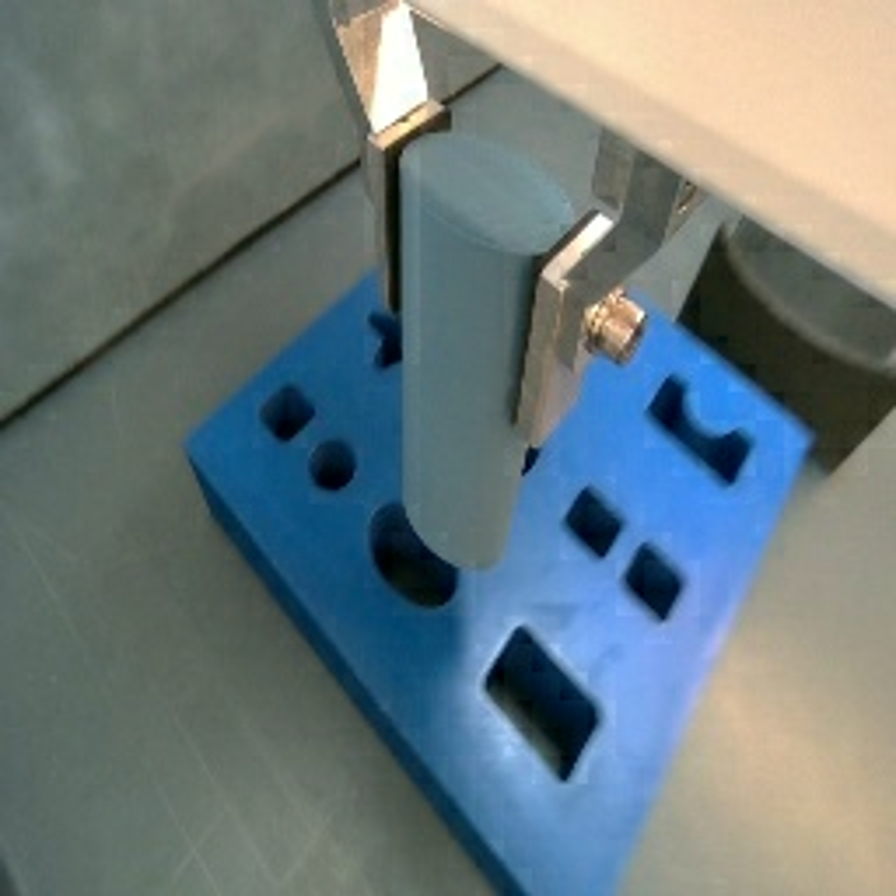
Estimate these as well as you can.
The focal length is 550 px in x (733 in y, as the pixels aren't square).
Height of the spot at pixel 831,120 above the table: 0.236 m
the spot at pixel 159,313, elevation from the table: 0.000 m
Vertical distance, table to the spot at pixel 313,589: 0.048 m
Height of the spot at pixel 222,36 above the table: 0.076 m
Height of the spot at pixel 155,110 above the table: 0.064 m
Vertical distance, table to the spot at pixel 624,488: 0.048 m
